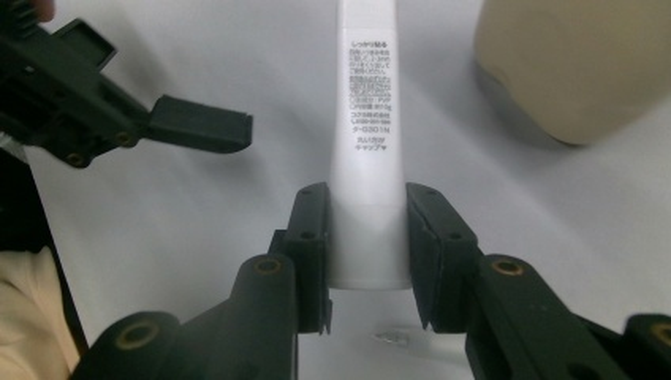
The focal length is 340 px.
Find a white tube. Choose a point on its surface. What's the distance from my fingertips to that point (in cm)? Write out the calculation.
Where the fingertips would meet: at (361, 216), depth ≈ 11.2 cm
White tube: at (366, 184), depth ≈ 8.5 cm
Forward = object depth − fingertip depth = 8.5 − 11.2 = -2.7 cm
Right of the fingertips ≈ -0.1 cm
Down from the fingertips ≈ -1.0 cm
Distance = √(forward² + right² + down²) = √((-2.7)² + (-0.1)² + (-1.0)²) = 2.9 cm
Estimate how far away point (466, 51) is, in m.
0.184
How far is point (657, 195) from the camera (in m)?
0.150
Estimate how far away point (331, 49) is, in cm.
19.8
